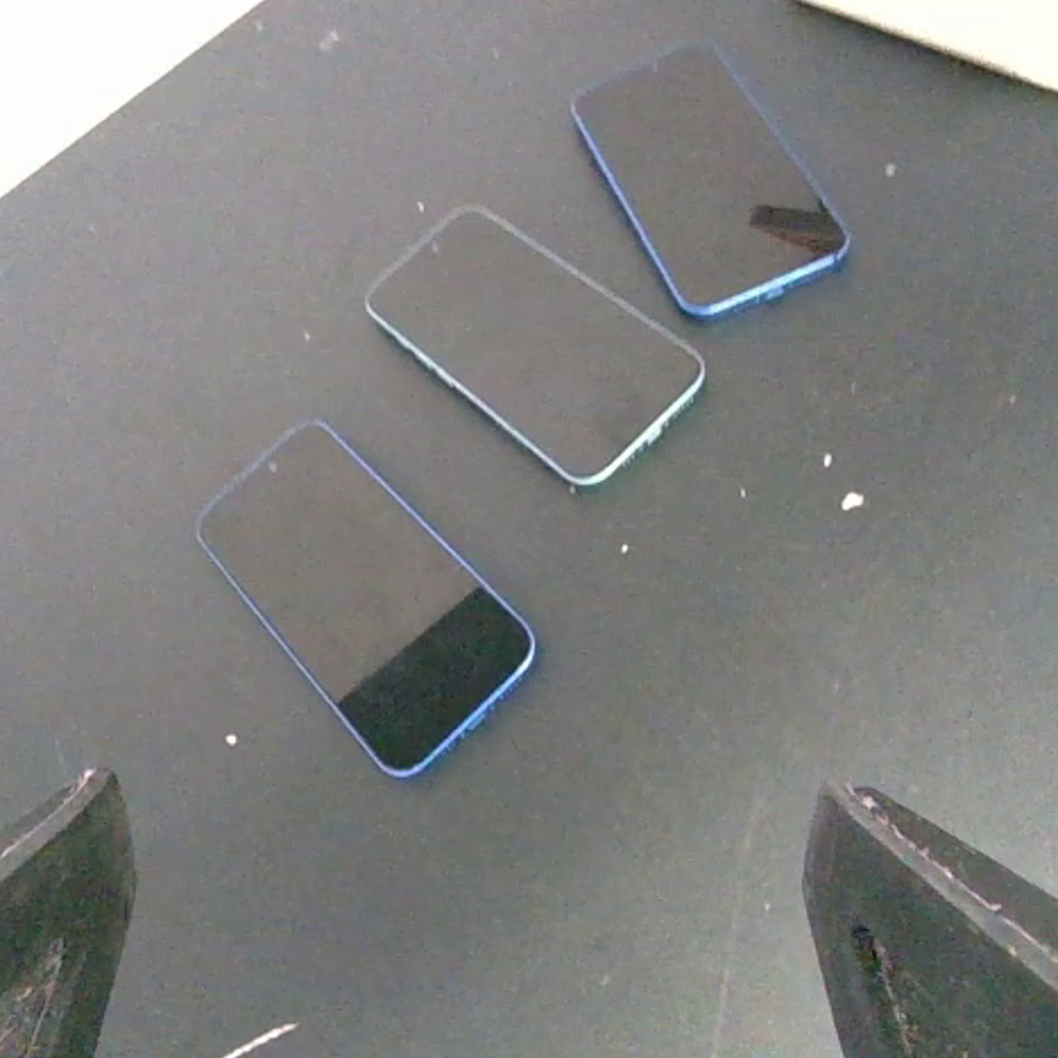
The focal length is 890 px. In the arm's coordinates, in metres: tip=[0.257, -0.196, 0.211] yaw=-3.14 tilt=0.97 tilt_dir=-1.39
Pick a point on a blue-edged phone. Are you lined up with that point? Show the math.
Blue-edged phone: pixel (397, 633)
Going straight down, the gripper lands at: (639, 951)
Gap right in the image ≈ -0.080 m
Gap up in the image ≈ 0.108 m
Image right, in the arm's axes = (cos(yaw), sin(yaw)) = (cos(-3.14), sin(-3.14)) = (-1.000, -0.002)
Image up, in the arm's axes = (-sin(yaw), cos(yaw)) = (0.002, -1.000)
Move = gap right × image right + gap up × image up = -0.080 × (-1.000, -0.002) + 0.108 × (0.002, -1.000) = (0.080, -0.108) m
Goal = tip + move = (0.257, -0.196) + (0.080, -0.108) = (0.337, -0.304) m
Length of the move = √(0.080² + (-0.108)²) = 0.134 m
Lined up (within 0.02 m)? 0.134 ≥ 0.02, so no
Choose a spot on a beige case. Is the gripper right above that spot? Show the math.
Beige case: pixel (1052, 32)
Going straight down, the gripper lands at: (639, 951)
Gap right in the image ≈ 0.202 m
Gap up in the image ≈ 0.344 m
Image right, in the arm's axes = (cos(yaw), sin(yaw)) = (cos(-3.14), sin(-3.14)) = (-1.000, -0.002)
Image up, in the arm's axes = (-sin(yaw), cos(yaw)) = (0.002, -1.000)
Move = gap right × image right + gap up × image up = 0.202 × (-1.000, -0.002) + 0.344 × (0.002, -1.000) = (-0.201, -0.344) m
Goal = tip + move = (0.257, -0.196) + (-0.201, -0.344) = (0.056, -0.540) m
Length of the move = √((-0.201)² + (-0.344)²) = 0.398 m
Lined up (within 0.02 m)? 0.398 ≥ 0.02, so no
